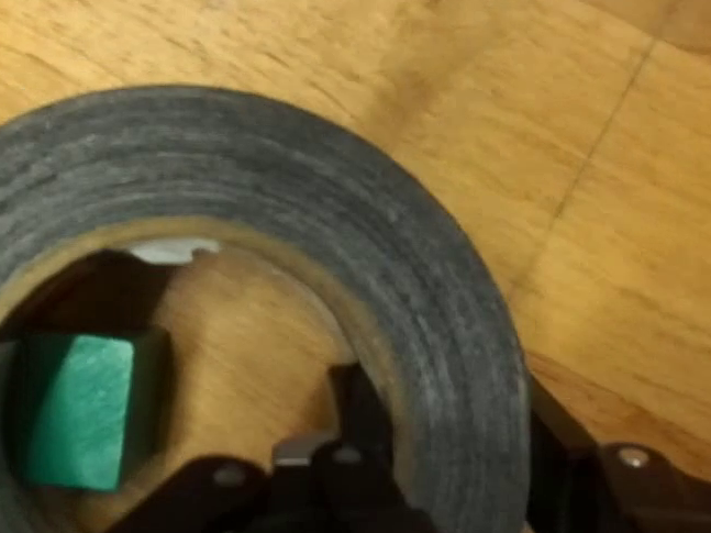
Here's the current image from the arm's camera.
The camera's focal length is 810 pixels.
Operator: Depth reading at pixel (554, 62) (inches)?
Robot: 7.5 in
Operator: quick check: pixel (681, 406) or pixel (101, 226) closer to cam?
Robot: Pixel (101, 226)
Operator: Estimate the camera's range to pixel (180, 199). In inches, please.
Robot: 5.7 in
